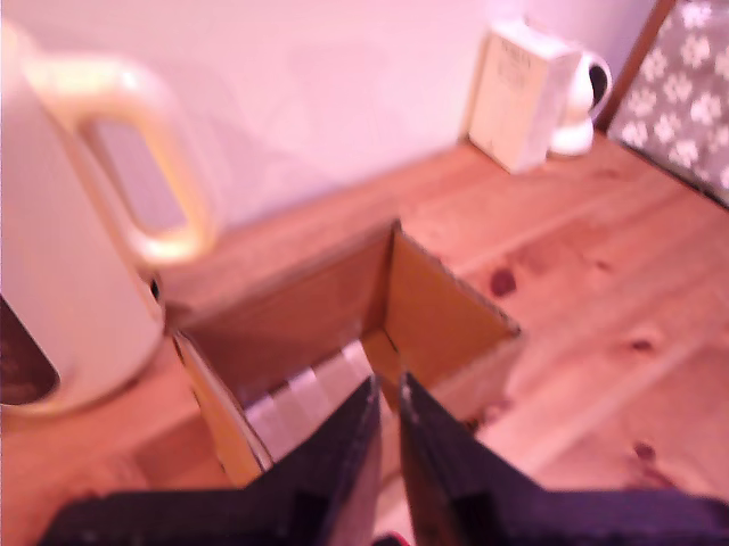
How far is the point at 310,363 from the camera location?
40.9cm

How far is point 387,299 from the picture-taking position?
0.40m

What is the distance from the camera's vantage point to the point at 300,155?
0.55m

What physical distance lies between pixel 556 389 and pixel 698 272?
0.23 metres

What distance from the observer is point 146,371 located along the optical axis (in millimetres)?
441

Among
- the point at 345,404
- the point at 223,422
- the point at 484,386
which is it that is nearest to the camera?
the point at 345,404

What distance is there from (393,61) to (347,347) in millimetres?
303

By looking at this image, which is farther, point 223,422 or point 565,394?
point 565,394

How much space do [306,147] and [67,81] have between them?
0.30m

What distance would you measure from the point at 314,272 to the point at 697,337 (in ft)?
1.26

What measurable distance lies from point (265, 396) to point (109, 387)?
12.1cm

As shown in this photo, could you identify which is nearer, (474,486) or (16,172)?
(474,486)

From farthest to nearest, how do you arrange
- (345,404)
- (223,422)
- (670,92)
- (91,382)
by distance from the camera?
1. (670,92)
2. (91,382)
3. (223,422)
4. (345,404)

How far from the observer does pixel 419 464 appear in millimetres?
92

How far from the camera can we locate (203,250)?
358 mm

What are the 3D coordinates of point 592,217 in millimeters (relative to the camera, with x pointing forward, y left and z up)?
(593, -259, 69)

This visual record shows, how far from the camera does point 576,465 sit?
401 mm

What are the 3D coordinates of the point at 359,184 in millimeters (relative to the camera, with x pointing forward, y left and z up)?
(623, 10, 112)

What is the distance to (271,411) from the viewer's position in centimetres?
39.3

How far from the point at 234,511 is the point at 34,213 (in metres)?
0.29

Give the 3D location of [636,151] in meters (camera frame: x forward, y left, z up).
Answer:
(0.685, -0.356, 0.167)

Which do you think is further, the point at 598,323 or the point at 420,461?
the point at 598,323

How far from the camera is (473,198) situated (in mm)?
609
